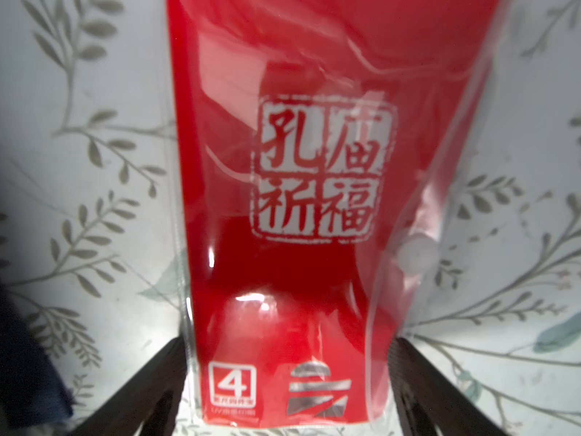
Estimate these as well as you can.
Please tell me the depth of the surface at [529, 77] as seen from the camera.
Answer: It's roughly 7 cm from the lens.
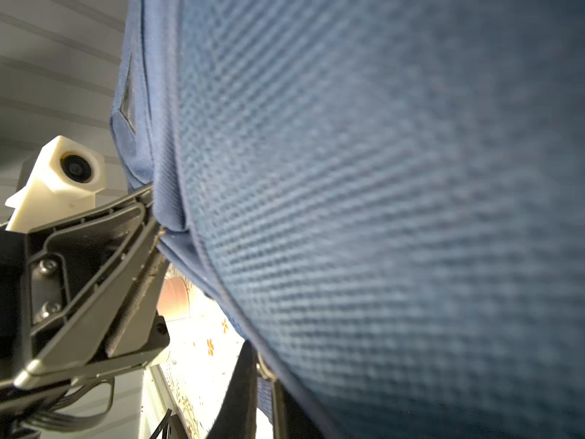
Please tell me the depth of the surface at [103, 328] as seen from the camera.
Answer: It's roughly 10 cm from the lens.
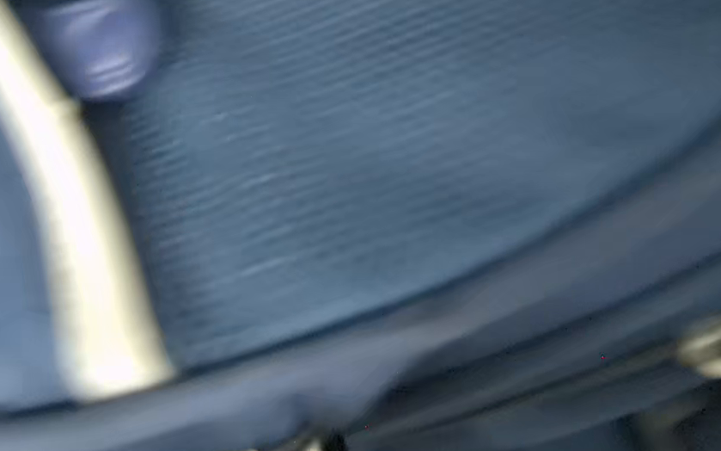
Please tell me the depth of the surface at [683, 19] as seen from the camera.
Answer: It's roughly 7 cm from the lens.
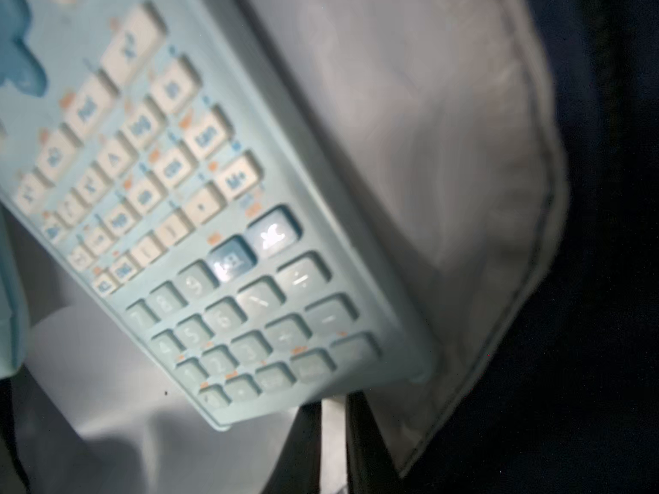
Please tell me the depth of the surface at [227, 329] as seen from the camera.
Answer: It's roughly 8 cm from the lens.
